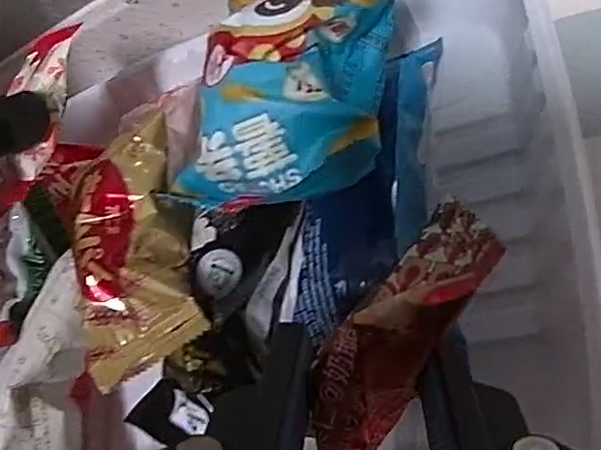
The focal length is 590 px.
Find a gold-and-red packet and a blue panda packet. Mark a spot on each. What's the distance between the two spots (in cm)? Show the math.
Gold-and-red packet: pixel (129, 253), depth ≈ 16.4 cm
Blue panda packet: pixel (291, 98), depth ≈ 14.6 cm
Difference in the image plane ≈ 6.6 cm
Depth difference = 16.4 − 14.6 = 1.8 cm
Distance = √(difference in the image plane² + depth difference²) = √(6.6² + 1.8²) = 6.8 cm
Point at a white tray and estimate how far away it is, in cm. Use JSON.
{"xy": [564, 137], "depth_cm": 15.3}
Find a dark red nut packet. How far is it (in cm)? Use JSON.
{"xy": [388, 342], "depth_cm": 10.7}
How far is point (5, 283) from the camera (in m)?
0.190
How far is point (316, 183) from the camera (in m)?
0.151
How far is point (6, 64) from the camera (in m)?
0.305
